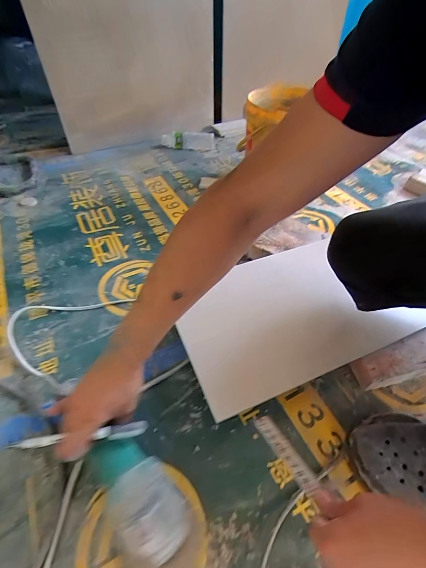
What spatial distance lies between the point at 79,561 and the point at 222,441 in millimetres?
220

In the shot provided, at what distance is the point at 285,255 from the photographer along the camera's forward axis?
2.152ft

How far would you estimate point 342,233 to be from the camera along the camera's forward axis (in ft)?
1.581

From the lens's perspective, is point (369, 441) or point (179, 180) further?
point (179, 180)

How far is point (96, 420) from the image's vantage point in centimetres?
35.2

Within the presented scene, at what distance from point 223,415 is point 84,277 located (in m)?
0.452

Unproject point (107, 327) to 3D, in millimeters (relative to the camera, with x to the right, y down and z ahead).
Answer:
(-210, 87, 580)

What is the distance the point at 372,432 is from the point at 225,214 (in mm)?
380

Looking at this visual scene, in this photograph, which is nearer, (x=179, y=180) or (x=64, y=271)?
(x=64, y=271)

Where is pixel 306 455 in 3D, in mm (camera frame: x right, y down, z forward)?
(141, 259, 439)

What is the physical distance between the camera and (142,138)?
112.5 cm

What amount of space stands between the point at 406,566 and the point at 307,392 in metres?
0.301

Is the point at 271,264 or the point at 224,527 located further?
the point at 271,264

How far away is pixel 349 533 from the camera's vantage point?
0.742 feet

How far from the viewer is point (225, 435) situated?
450mm

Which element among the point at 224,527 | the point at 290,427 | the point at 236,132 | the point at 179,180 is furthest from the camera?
the point at 236,132

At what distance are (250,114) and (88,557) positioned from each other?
0.933 metres

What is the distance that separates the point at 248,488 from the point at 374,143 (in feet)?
1.459

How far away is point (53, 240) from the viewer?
29.44 inches

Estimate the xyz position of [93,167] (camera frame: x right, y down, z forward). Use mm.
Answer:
(-416, -403, 1010)

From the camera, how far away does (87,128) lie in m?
1.025

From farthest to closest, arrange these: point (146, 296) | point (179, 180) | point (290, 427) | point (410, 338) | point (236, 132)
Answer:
1. point (236, 132)
2. point (179, 180)
3. point (410, 338)
4. point (290, 427)
5. point (146, 296)

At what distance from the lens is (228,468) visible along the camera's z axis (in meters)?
0.420
